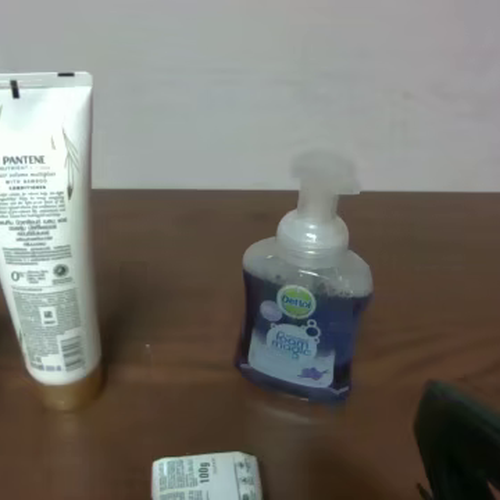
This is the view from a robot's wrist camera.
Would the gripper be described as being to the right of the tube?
yes
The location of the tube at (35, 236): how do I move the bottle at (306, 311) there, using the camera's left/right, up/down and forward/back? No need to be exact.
6 inches to the left, 2 inches up, 1 inch back
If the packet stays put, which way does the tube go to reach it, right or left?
right
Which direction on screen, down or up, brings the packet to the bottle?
up
